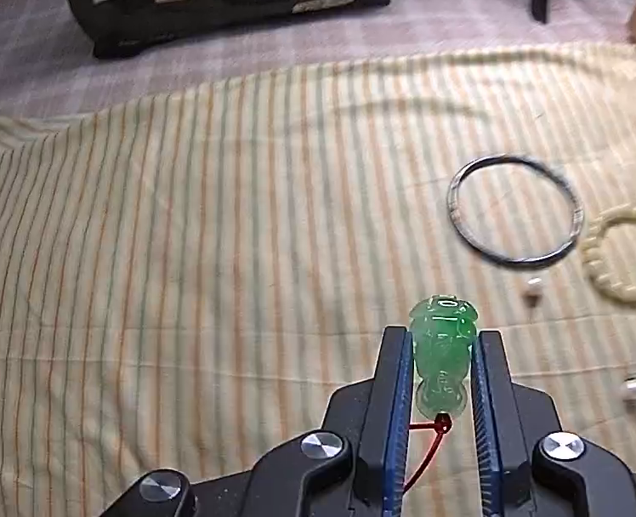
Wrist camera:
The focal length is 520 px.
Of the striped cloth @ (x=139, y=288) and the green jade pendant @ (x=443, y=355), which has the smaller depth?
green jade pendant
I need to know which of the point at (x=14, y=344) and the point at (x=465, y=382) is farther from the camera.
point at (x=14, y=344)
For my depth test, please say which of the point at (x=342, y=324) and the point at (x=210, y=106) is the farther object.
point at (x=210, y=106)
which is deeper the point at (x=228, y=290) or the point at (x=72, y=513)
point at (x=228, y=290)
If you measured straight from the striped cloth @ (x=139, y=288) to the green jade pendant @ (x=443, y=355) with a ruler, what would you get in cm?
16.8
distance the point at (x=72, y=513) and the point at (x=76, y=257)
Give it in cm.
12.4
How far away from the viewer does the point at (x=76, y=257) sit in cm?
25.0
